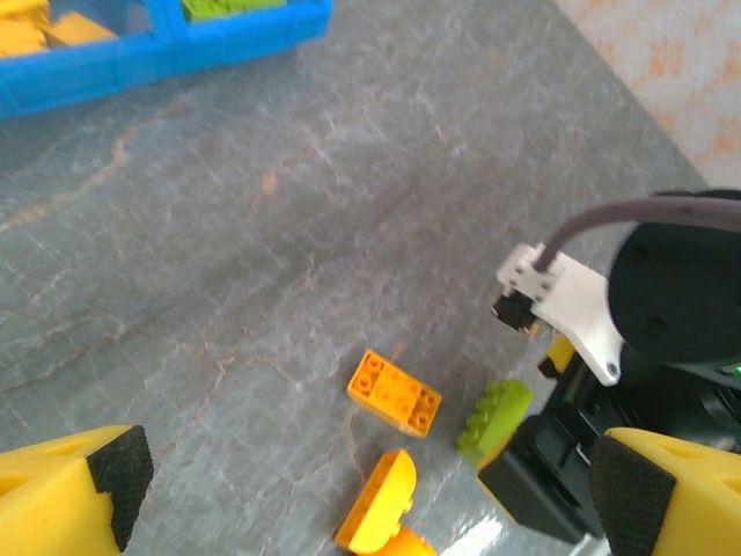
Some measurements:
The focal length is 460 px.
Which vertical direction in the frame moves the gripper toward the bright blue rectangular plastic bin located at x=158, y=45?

Up

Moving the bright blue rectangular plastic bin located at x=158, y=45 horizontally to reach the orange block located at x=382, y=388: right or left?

Right

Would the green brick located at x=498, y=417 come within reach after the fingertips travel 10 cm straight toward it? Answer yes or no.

No

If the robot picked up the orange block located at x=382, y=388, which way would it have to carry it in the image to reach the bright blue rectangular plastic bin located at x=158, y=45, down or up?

Up

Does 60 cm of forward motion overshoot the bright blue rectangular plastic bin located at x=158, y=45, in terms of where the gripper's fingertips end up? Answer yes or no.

Yes

